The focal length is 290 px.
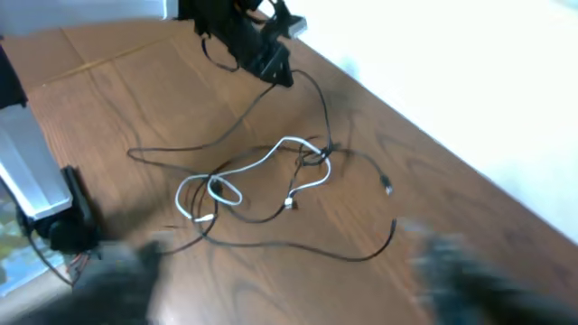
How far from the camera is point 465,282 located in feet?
0.236

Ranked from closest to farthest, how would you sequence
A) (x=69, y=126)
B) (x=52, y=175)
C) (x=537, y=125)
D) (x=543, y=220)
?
(x=52, y=175), (x=537, y=125), (x=543, y=220), (x=69, y=126)

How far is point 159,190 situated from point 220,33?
1.243 ft

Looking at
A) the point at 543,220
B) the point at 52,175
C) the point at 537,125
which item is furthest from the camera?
the point at 543,220

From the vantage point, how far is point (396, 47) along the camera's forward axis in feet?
2.243

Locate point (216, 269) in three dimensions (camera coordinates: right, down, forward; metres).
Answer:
(-0.132, 0.205, 0.553)

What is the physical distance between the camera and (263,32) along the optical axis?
49.3 cm

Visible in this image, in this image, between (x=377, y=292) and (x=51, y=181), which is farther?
(x=377, y=292)

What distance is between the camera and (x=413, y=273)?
54.7 centimetres

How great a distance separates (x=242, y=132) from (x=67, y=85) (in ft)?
1.833

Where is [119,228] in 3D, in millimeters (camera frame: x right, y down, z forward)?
(-343, 140, 599)

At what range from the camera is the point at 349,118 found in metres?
0.769

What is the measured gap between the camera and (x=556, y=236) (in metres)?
0.587

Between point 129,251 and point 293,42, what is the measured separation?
760 millimetres

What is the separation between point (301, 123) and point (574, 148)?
531mm

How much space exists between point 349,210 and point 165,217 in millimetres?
386

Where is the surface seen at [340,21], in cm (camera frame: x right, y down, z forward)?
(14.7, -37.6, 78.4)

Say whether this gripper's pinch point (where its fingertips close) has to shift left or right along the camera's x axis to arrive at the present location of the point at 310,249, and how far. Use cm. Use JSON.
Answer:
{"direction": "right", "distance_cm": 4.7}

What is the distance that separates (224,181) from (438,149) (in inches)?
20.41

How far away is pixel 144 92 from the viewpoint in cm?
82.7

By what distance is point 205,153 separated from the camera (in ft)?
2.318

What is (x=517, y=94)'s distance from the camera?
52.7cm

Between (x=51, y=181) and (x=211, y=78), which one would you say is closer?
(x=51, y=181)

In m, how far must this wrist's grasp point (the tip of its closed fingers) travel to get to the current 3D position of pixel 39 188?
0.452

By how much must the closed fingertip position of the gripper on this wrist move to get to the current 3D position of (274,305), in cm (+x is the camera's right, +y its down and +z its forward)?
(-2.1, 22.1, 42.3)

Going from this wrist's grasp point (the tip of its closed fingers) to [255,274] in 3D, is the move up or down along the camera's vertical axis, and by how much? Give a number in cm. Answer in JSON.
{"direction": "down", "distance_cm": 17.8}
